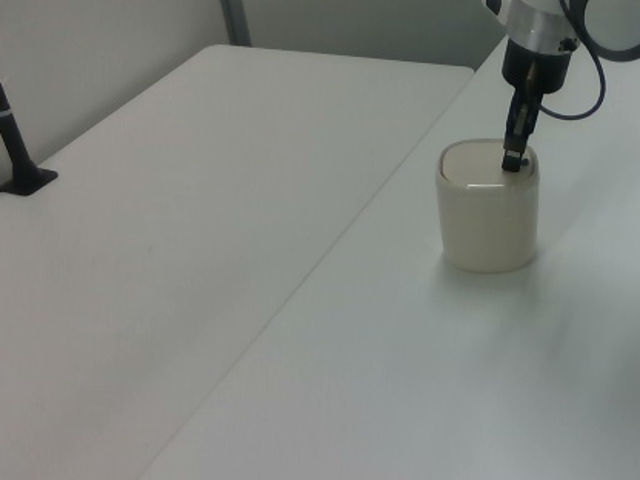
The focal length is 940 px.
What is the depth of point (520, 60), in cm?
105.0
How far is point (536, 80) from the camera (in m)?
1.058
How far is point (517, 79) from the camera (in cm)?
106.4
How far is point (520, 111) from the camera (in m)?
1.083
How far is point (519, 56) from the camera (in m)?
1.048
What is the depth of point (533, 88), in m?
1.064
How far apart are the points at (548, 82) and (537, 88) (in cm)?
1.4
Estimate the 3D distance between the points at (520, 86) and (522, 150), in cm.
8.4
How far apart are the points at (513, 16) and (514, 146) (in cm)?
16.3
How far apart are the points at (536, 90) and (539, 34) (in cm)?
7.2
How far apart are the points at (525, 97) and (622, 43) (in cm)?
19.4
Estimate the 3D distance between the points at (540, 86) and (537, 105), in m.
0.039
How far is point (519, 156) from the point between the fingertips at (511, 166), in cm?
2.5
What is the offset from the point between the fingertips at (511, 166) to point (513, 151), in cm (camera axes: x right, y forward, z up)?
0.0, -2.9, 1.5
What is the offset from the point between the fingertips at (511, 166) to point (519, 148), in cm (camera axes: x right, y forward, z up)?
0.6, -5.7, 1.5
